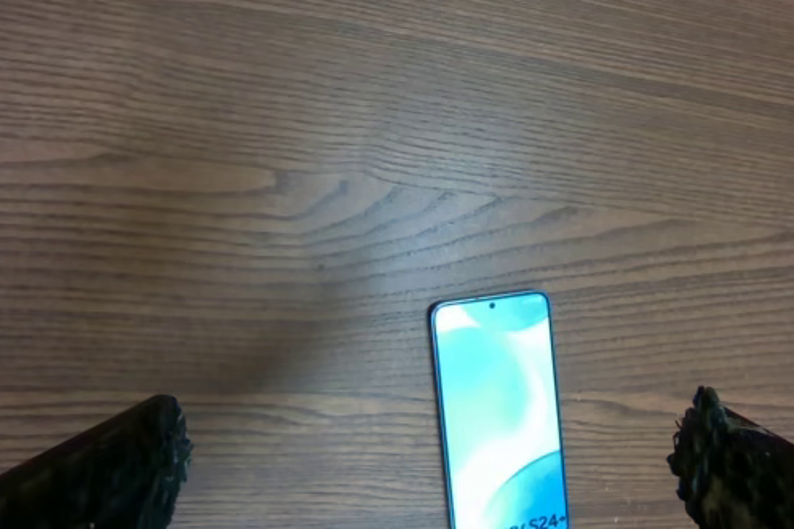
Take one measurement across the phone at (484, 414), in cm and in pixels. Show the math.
Actual size ≈ 7.4 cm
Opposite edges: (440, 418), (558, 408)
Apparent size = √((558 − 440)² + (418 − 408)²) = 118 px
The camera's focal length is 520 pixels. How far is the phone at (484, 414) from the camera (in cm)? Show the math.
Distance = focal length × actual size / apparent size = 520 × 7.4 / 118 = 32.6 cm
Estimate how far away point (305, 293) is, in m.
0.290
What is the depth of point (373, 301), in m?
0.300
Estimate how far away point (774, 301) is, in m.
0.378
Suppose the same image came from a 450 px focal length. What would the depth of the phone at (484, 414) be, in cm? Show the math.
Distance = focal length × actual size / apparent size = 450 × 7.4 / 118 = 28.2 cm
